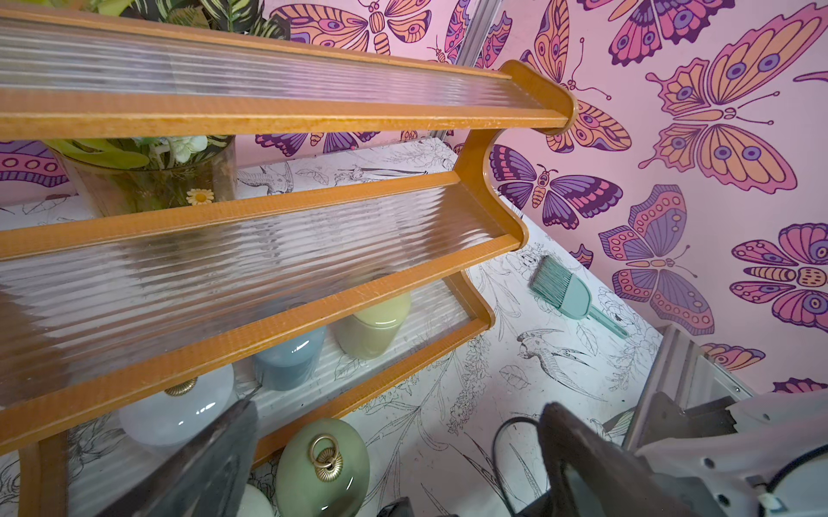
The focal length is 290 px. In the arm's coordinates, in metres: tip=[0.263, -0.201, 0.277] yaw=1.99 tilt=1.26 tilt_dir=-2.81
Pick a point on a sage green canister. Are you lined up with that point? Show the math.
Sage green canister: pixel (323, 472)
Spot straight below the gripper: (334, 498)
Gap right in the picture: about -0.010 m
Gap up in the picture: about 0.013 m
Picture right, in the arm's axes = (cos(yaw), sin(yaw)) = (cos(1.99), sin(1.99)) = (-0.407, 0.913)
Picture up, in the arm's axes = (-sin(yaw), cos(yaw)) = (-0.913, -0.407)
Move = gap right * picture right + gap up * picture up = -0.010 * (-0.407, 0.913) + 0.013 * (-0.913, -0.407) = (-0.008, -0.014) m
Target = tip + move = (0.263, -0.201) + (-0.008, -0.014) = (0.255, -0.215) m
Distance to move = sqrt((-0.008)^2 + (-0.014)^2) = 0.016 m
Lined up (within 0.02 m)? 0.016 < 0.02, so yes
